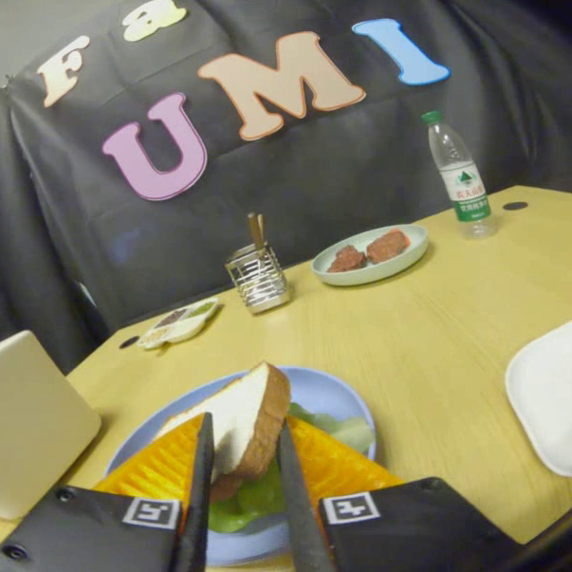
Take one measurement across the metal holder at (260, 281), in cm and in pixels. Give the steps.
True span ≈ 8.3 cm
Opposite edges: (236, 288), (280, 267)
Span in pixels = √((280 - 236)² + (288 - 267)²) = 49 px
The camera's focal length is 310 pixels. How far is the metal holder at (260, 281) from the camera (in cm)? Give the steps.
Distance = focal length × true span / span in pixels = 310 × 8.3 / 49 = 52.5 cm
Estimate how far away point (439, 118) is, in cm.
32.7
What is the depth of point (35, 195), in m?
0.897
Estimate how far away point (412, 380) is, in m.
0.217
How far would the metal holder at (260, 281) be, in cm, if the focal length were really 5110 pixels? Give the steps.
Distance = focal length × true span / span in pixels = 5110 × 8.3 / 49 = 865.6 cm
